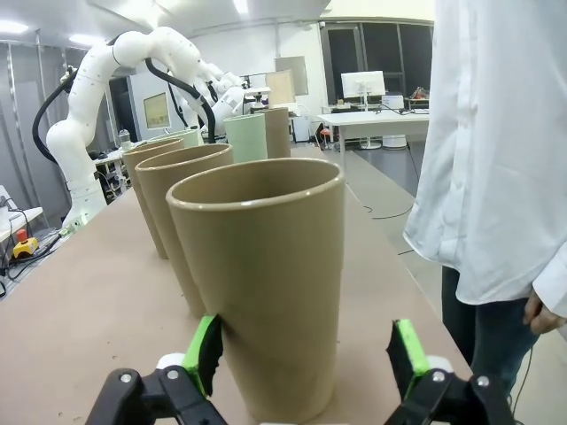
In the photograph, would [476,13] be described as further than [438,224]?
No

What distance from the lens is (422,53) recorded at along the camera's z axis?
5459mm

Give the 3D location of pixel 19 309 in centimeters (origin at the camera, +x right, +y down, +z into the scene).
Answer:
(-39.3, 12.7, 34.0)

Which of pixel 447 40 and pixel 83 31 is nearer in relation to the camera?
pixel 447 40

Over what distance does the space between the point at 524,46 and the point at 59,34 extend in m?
5.263

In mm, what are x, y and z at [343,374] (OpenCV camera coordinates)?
(45, 115, 219)

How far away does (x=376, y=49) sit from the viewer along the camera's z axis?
17.816 ft

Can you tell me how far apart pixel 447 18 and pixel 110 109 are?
18.231 feet

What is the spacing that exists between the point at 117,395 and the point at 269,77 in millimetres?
2498

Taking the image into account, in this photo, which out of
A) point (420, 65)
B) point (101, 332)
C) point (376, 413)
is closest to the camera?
point (376, 413)

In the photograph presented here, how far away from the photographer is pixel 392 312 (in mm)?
275

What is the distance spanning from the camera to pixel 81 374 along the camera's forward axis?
0.235 m

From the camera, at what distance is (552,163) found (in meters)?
0.294

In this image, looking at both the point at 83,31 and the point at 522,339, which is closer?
the point at 522,339

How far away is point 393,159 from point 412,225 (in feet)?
13.082

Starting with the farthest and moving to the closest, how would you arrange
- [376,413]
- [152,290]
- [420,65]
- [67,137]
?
[420,65], [67,137], [152,290], [376,413]

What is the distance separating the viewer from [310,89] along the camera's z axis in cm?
565.5

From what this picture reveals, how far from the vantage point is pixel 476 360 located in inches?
20.25

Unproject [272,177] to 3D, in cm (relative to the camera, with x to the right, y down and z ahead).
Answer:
(-0.6, -2.7, 18.2)

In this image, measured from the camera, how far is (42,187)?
320.5cm

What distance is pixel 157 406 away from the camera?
8.2 cm

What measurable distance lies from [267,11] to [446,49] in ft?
18.030
